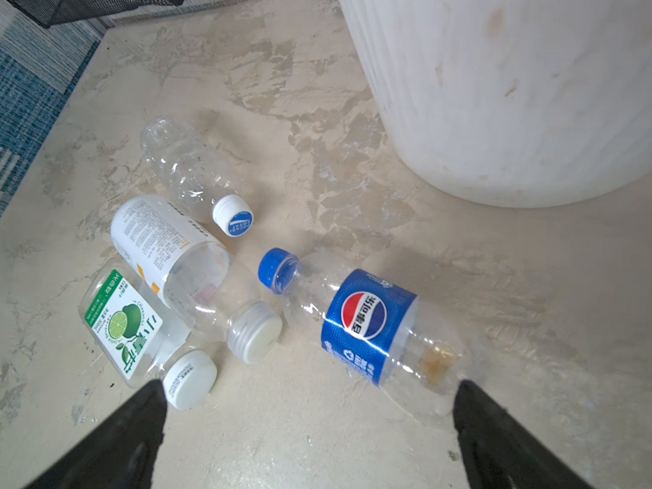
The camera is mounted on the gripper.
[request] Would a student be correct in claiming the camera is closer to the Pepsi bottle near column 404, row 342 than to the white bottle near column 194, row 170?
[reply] yes
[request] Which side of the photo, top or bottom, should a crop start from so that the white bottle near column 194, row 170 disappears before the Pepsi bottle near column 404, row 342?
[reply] top
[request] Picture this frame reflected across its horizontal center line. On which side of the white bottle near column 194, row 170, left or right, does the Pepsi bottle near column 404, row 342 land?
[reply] right
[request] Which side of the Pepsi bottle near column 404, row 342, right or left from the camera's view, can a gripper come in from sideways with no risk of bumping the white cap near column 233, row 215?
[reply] right
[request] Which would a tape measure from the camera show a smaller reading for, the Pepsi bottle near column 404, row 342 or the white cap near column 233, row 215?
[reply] the Pepsi bottle
